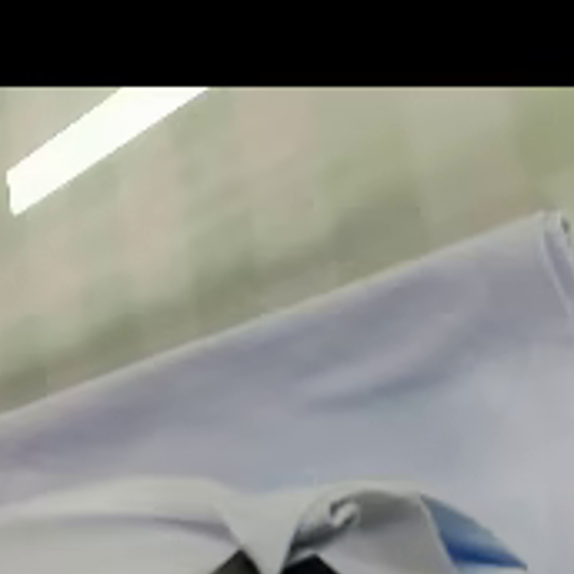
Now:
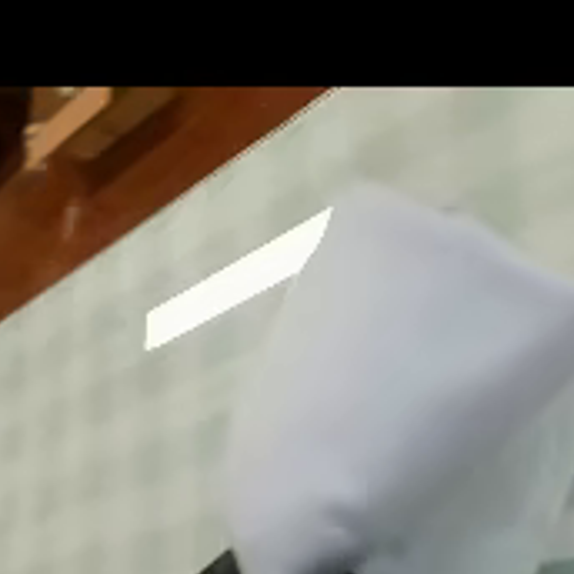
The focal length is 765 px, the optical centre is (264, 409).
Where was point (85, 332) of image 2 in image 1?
out of view
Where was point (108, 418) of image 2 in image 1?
out of view
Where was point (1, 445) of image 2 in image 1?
out of view
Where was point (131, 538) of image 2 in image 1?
out of view
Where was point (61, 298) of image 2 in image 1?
out of view
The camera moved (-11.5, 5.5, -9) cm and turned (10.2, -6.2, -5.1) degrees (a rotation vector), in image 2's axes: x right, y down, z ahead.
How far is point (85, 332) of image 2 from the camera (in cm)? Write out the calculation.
Same point in image 1: out of view, so can't triangulate
Depth by eye ~ 74.6 cm
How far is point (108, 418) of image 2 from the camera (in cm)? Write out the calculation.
Same point in image 1: out of view, so can't triangulate
Depth by eye ~ 69.2 cm
